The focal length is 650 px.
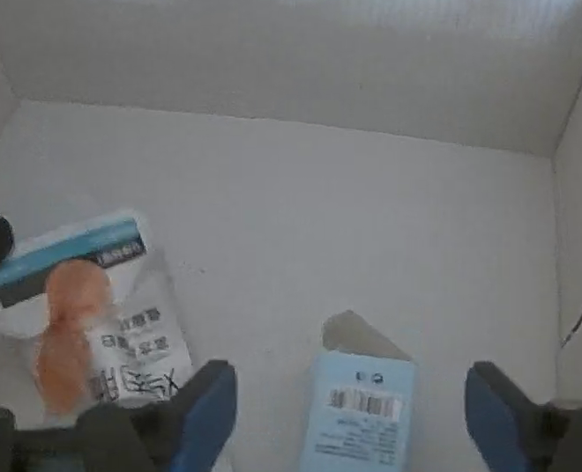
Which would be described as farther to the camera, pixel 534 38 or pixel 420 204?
pixel 420 204

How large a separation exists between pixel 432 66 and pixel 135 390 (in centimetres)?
17.8

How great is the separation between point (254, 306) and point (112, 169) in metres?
0.101

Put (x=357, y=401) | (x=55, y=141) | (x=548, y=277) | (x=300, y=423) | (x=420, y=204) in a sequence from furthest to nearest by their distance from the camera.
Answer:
1. (x=55, y=141)
2. (x=420, y=204)
3. (x=548, y=277)
4. (x=300, y=423)
5. (x=357, y=401)

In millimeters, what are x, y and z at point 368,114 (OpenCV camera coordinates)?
(36, -56, 300)

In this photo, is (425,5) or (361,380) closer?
(361,380)

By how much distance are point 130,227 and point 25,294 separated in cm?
5.1

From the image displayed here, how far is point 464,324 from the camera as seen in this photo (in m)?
0.249

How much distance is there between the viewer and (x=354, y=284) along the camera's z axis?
26.1 centimetres

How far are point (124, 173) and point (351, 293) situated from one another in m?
0.121

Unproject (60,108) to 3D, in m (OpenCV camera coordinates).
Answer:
(-0.122, -0.066, 0.325)

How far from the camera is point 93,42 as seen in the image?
0.965 ft

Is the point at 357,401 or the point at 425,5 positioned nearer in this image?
the point at 357,401

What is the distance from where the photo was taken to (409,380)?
0.201m

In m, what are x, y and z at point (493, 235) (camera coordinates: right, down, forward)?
(0.086, 0.000, 0.271)

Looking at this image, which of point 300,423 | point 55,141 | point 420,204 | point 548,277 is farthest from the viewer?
point 55,141

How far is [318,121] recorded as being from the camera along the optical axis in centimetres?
30.9

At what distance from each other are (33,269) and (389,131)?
17.2 centimetres

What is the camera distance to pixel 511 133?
0.287 meters

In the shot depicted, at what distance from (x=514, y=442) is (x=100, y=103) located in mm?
288

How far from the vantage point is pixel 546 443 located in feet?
0.290

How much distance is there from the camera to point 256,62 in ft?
0.944

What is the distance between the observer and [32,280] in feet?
0.776
